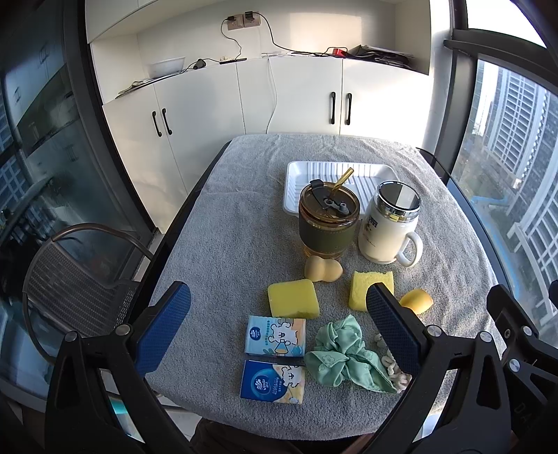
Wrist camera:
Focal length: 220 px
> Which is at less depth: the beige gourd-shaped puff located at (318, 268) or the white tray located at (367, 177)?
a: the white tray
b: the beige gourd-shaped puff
b
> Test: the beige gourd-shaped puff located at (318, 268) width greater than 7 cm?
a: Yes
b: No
b
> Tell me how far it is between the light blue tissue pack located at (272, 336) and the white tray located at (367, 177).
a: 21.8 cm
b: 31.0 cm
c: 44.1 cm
c
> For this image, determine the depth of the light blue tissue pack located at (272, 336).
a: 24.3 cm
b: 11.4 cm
a
